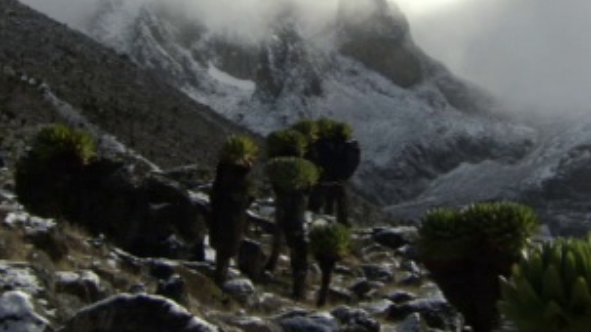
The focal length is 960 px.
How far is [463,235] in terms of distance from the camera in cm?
1760

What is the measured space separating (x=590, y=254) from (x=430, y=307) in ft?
54.9

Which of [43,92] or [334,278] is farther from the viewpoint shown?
[43,92]

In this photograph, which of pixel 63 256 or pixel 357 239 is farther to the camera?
pixel 357 239

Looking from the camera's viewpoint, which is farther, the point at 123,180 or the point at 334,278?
the point at 334,278

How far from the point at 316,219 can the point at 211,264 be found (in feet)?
42.2

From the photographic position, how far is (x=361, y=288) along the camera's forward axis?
2913cm

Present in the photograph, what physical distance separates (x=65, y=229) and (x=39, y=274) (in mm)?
7089

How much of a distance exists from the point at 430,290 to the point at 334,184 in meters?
9.16

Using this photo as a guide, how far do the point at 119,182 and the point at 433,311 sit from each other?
885 cm

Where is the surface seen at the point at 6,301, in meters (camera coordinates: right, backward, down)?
(-2.70, -9.36, 1.27)

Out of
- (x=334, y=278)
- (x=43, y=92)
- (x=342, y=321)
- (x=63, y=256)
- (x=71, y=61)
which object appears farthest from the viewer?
(x=71, y=61)

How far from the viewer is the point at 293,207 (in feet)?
95.1

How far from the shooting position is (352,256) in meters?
35.4

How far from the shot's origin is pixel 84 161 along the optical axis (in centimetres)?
2520

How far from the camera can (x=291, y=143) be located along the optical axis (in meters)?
33.4

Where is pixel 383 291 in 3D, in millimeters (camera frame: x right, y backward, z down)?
(2649, -29072, 3773)

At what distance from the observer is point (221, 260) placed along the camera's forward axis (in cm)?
2428

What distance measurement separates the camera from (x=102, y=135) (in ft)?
182

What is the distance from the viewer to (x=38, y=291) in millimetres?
11122

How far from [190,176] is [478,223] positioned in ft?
79.4

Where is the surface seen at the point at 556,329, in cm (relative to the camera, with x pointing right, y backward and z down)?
(220, -804, 137)

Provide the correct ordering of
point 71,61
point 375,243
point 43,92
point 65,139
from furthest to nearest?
point 71,61 > point 43,92 > point 375,243 > point 65,139
